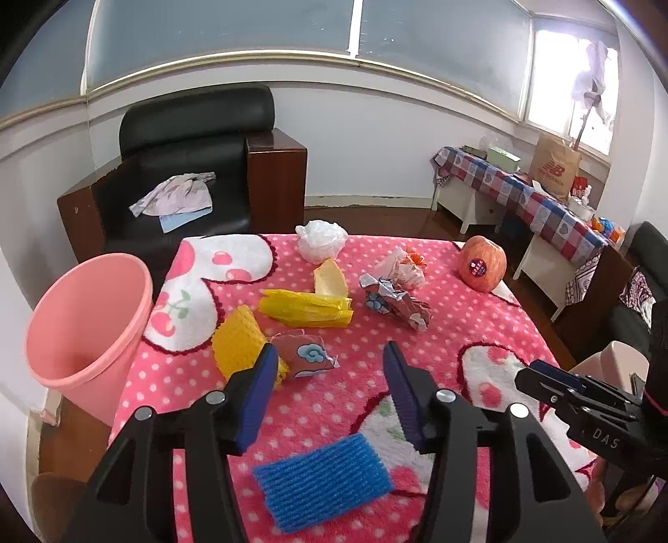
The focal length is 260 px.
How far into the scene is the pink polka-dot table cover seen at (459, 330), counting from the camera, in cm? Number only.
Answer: 28.7
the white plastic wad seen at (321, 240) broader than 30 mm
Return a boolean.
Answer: true
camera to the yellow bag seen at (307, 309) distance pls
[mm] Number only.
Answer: 257
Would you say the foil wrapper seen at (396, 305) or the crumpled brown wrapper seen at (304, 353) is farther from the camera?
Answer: foil wrapper
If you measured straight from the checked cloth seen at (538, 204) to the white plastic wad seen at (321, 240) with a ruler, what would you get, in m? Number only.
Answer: 1.315
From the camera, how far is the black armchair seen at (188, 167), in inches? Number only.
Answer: 37.9
